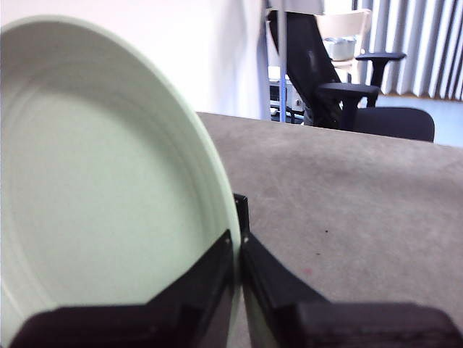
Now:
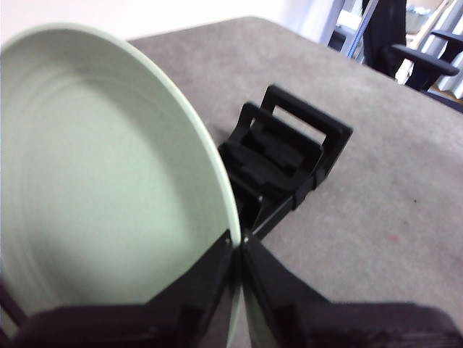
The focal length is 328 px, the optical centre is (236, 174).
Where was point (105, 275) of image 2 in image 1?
out of view
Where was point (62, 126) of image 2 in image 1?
out of view
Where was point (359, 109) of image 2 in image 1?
[278, 164]
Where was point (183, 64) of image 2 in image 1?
hidden
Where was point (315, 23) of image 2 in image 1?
[248, 92]
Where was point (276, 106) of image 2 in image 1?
hidden
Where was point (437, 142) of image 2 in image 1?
[347, 170]
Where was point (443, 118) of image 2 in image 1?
[354, 145]
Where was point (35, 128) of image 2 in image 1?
out of view
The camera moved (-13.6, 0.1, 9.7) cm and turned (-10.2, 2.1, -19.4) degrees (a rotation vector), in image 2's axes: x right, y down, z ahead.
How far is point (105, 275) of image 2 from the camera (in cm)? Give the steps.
In image 1: out of view, so can't triangulate
Depth by eye ≈ 16.6 cm
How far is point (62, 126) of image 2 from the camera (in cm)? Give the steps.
In image 1: out of view, so can't triangulate
Depth by eye ≈ 16.1 cm
